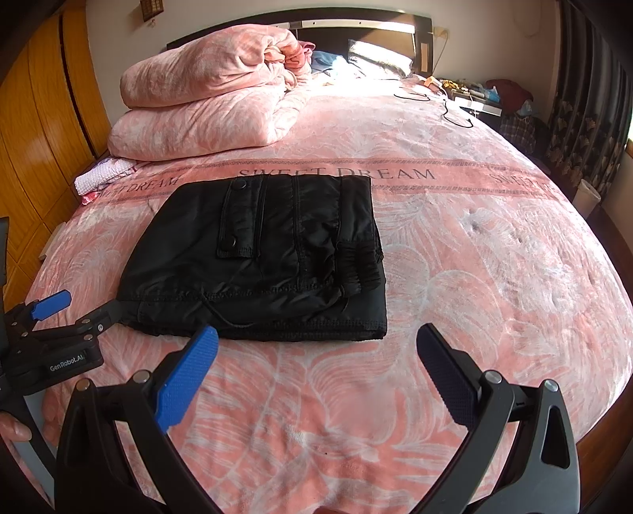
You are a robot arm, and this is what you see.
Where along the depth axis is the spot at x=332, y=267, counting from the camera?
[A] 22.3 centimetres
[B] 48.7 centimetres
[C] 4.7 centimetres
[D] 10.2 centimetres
[A] 22.3 centimetres
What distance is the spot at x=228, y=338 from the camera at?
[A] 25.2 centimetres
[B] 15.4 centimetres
[A] 25.2 centimetres
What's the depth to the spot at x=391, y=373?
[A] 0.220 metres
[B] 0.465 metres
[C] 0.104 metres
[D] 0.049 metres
[A] 0.220 metres
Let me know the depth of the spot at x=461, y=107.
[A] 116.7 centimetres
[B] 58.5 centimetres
[A] 116.7 centimetres
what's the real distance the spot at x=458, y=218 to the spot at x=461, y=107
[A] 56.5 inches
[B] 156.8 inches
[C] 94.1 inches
[A] 56.5 inches
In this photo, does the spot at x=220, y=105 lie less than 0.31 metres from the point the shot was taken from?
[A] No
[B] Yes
[A] No
